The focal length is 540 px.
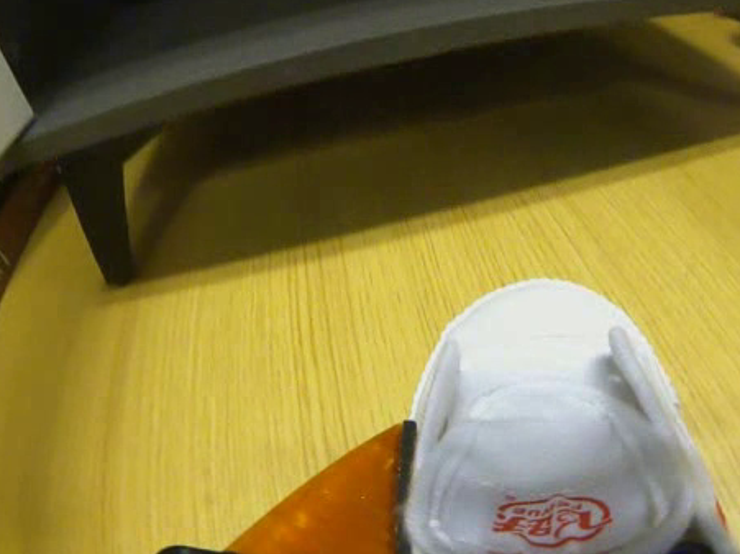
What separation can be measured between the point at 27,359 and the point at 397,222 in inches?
9.74

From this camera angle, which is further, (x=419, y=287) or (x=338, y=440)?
(x=419, y=287)

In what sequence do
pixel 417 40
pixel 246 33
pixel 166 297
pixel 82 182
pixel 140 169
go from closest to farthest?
pixel 417 40
pixel 246 33
pixel 82 182
pixel 166 297
pixel 140 169

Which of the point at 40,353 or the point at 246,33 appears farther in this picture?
the point at 40,353

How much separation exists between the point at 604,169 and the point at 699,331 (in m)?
0.127

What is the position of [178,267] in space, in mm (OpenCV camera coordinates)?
(-114, -3, 297)

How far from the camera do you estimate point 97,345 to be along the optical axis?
0.878 feet

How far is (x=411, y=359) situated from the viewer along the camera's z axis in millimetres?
220

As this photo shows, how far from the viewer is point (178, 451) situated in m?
0.213

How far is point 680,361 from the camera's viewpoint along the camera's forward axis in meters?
0.181

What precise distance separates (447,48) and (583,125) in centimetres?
15.5

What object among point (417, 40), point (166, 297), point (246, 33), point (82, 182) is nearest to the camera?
point (417, 40)

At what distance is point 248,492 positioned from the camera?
0.637ft

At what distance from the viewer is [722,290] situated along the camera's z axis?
0.194 meters

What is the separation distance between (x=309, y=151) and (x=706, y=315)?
0.888ft

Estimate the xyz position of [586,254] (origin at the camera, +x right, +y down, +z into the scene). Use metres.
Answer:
(0.101, -0.010, 0.231)

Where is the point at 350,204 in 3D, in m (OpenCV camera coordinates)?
(-0.012, -0.047, 0.300)

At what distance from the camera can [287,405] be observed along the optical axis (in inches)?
8.63

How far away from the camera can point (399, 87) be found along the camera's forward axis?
1.256 ft

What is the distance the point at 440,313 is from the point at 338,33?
0.143 metres

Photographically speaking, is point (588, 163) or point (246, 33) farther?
point (588, 163)

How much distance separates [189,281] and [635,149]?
0.897 feet

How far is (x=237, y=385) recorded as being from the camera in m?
0.232
